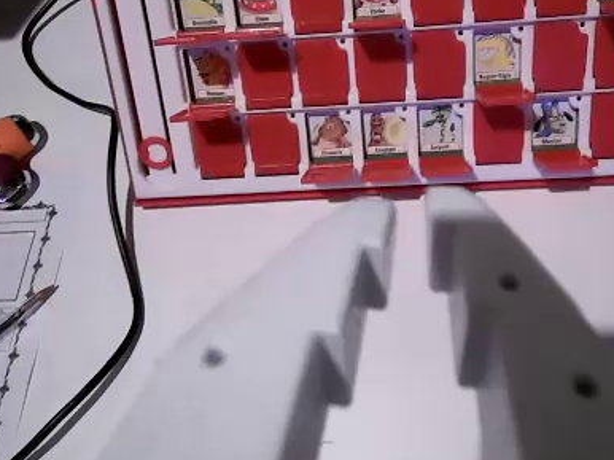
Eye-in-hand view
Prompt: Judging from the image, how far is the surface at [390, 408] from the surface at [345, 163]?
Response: Approximately 13.0 centimeters.

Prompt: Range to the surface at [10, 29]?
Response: Approximately 41.8 centimeters.

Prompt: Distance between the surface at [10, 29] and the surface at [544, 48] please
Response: About 37.9 centimeters.

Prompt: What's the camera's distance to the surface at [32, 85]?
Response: 39.4 centimeters from the camera.

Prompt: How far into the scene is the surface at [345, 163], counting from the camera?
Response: The camera is 31.3 centimeters from the surface at [345, 163].

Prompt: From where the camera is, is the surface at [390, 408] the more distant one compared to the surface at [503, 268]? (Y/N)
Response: Y.

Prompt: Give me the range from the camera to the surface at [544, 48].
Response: Roughly 26.6 centimeters from the viewpoint.

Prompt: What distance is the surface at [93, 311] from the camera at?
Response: The surface at [93, 311] sits about 32.6 centimeters away.

